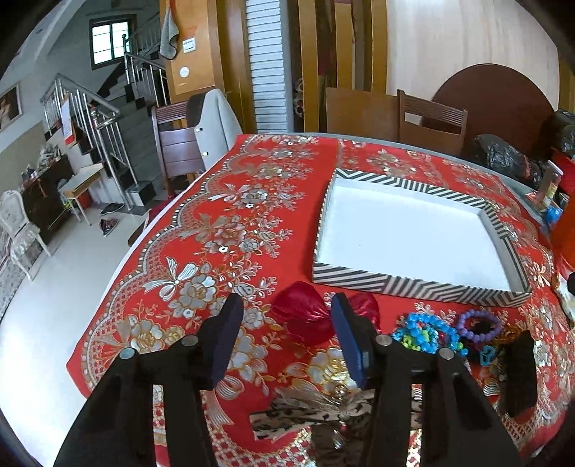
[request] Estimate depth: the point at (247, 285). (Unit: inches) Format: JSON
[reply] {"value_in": 10.0}
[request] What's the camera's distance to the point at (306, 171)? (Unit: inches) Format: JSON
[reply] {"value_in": 17.8}
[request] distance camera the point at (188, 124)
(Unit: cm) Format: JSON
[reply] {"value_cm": 88.8}
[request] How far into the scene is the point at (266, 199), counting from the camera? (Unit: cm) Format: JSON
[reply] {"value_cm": 38.3}
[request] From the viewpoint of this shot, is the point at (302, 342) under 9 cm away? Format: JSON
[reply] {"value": false}
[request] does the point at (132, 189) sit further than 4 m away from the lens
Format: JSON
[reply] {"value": false}
